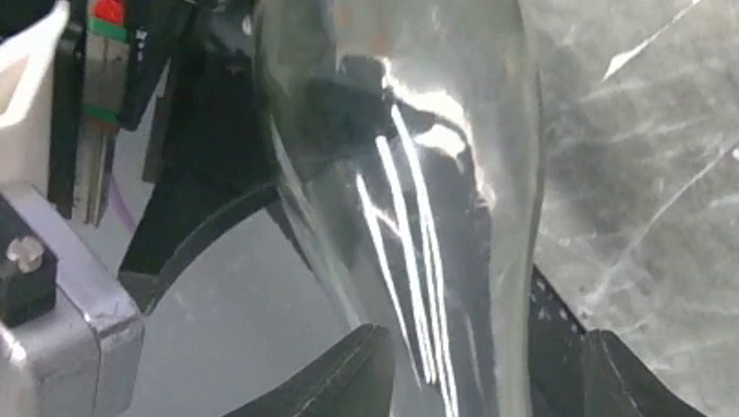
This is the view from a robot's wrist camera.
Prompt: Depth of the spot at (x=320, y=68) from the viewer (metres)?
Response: approx. 0.215 metres

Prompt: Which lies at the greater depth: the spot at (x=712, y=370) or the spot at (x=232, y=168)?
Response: the spot at (x=712, y=370)

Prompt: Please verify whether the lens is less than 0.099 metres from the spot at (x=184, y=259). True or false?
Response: false

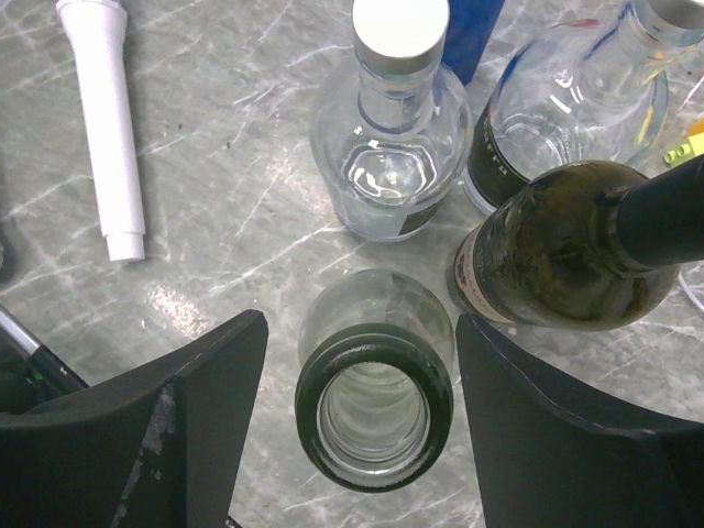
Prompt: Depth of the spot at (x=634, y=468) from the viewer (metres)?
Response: approx. 0.047 metres

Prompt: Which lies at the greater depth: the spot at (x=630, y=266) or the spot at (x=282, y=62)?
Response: the spot at (x=282, y=62)

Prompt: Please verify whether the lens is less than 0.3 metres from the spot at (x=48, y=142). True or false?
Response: false

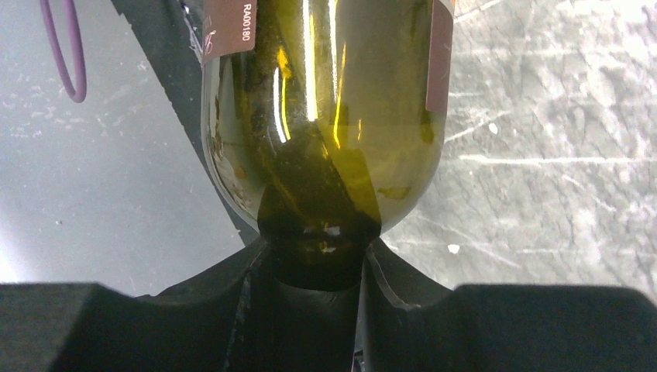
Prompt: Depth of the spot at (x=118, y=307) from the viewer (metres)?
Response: approx. 0.040 metres

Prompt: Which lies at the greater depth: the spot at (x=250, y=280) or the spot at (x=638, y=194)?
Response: the spot at (x=638, y=194)

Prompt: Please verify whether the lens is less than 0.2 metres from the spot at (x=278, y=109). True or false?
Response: true

